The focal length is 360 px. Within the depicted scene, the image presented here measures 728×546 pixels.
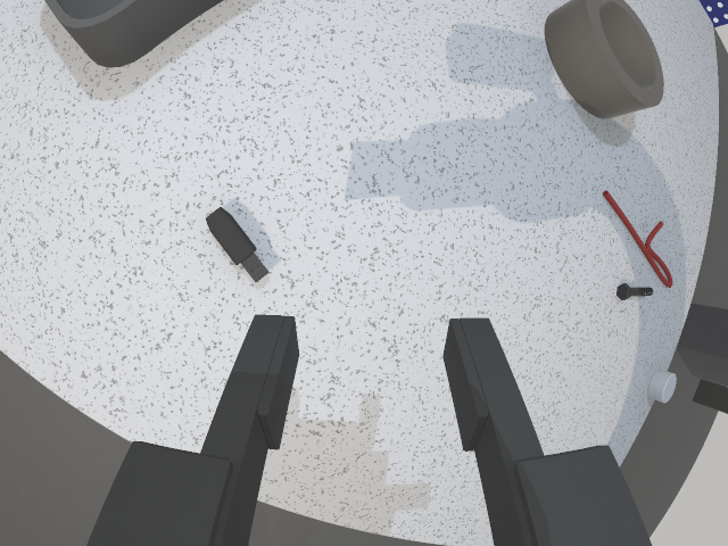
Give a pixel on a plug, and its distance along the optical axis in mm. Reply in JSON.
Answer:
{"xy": [236, 242], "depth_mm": 158}

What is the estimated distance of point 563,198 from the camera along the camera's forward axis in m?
0.23

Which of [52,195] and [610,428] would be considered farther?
[610,428]

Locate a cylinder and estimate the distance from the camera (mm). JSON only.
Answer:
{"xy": [662, 386], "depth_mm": 269}

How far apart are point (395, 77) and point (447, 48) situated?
0.05 metres

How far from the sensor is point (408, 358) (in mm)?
200

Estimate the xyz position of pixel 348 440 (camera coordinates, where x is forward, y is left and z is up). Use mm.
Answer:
(194, 9, -97)

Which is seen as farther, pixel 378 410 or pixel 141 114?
pixel 378 410

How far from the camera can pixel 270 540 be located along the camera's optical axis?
3.493 feet

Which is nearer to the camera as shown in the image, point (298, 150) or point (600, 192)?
point (298, 150)

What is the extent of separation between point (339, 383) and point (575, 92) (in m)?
0.26

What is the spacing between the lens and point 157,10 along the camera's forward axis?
4.75 inches

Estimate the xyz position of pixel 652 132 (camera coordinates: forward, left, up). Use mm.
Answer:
(260, -287, 140)

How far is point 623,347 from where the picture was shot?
26.2cm

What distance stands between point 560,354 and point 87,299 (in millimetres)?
305

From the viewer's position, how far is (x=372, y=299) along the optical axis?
0.627ft

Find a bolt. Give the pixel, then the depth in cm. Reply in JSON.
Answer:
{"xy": [627, 291], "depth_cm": 23.9}

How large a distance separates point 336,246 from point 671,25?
558 mm

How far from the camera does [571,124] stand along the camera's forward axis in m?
0.22

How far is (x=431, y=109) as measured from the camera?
192 millimetres
